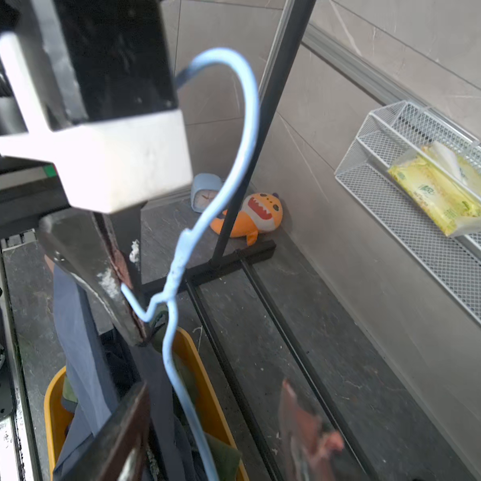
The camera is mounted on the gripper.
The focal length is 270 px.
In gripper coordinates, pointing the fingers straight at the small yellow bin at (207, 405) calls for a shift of 0.023 m left and 0.357 m down.
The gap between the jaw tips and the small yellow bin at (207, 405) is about 0.428 m.
